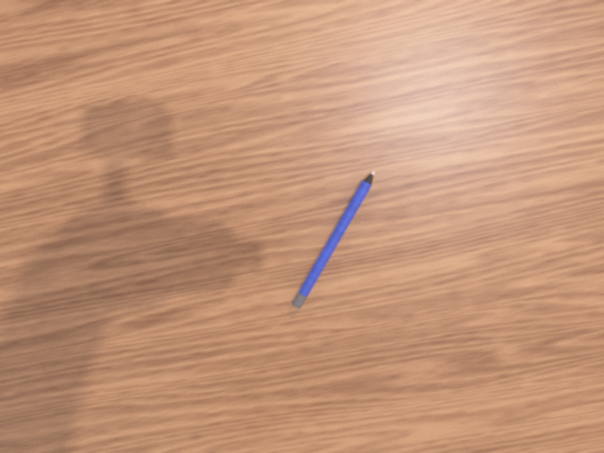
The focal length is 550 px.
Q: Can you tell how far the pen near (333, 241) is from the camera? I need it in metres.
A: approx. 0.428 m
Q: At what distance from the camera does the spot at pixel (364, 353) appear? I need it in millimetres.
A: approx. 455 mm
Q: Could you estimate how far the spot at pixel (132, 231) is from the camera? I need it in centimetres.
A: approx. 43.7 cm
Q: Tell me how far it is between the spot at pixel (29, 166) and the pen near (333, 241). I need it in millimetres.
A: approx. 243 mm
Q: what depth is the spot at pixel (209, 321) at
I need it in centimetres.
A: approx. 45.1 cm
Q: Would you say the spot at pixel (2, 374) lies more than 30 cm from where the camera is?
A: yep
